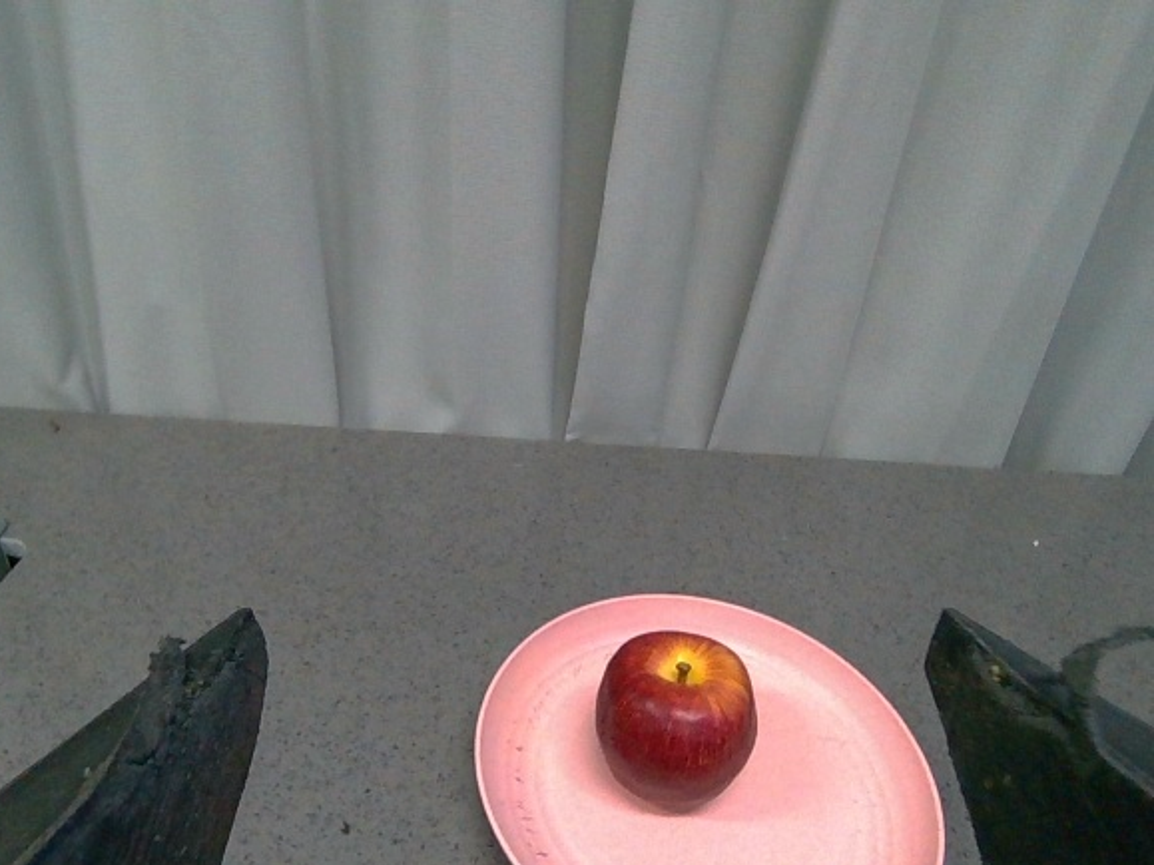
[request] If the robot picked up the apple, which way would it have to carry it in the image to reach the plate located at (816, 858), down or up?
[reply] down
[request] Does the apple have a width larger than 5.3 centimeters? (yes/no)
[reply] Yes
